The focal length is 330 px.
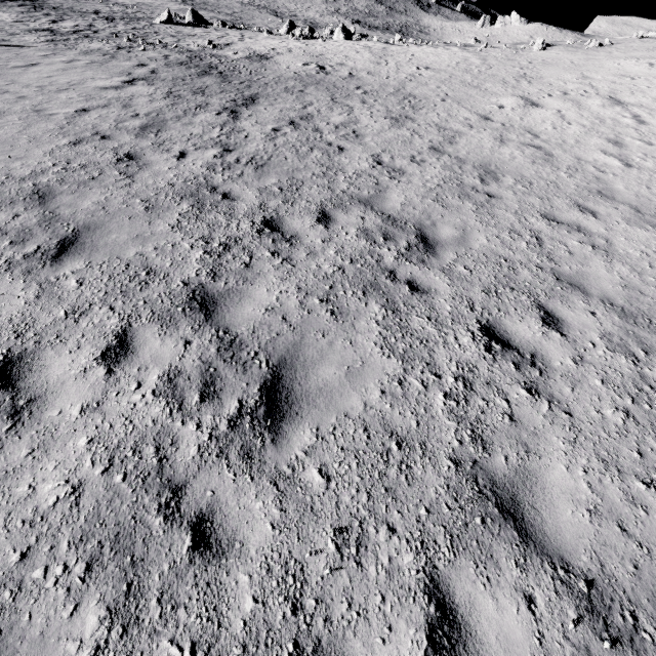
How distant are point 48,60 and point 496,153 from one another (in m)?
17.3

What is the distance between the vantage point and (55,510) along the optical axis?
8.93 ft

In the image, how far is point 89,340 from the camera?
3.86 metres

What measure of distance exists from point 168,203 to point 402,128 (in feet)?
26.2

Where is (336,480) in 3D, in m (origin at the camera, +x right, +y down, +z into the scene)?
(0.08, 1.45, 3.12)

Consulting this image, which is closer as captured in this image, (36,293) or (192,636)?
(192,636)

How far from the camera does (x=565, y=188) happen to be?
26.1 feet

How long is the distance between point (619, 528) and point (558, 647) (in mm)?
1261

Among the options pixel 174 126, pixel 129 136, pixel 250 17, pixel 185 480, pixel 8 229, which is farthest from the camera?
pixel 250 17

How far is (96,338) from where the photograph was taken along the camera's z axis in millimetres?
3883

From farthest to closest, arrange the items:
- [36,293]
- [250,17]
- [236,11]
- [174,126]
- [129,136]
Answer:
[236,11]
[250,17]
[174,126]
[129,136]
[36,293]

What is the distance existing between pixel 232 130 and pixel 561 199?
28.1 feet

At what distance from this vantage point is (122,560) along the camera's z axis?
258cm

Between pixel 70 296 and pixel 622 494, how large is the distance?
671 centimetres

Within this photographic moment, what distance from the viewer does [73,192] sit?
5961 mm

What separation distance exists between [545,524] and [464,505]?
0.75 m

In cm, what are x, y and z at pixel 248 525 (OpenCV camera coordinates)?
(-68, 169, 281)

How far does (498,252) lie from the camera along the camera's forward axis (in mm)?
5934

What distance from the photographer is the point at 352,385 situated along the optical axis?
3.82 meters

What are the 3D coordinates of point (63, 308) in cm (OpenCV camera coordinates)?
(-334, -25, 414)

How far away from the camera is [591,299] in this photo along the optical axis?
5.21 m

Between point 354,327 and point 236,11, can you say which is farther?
point 236,11

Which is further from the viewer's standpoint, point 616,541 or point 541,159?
point 541,159
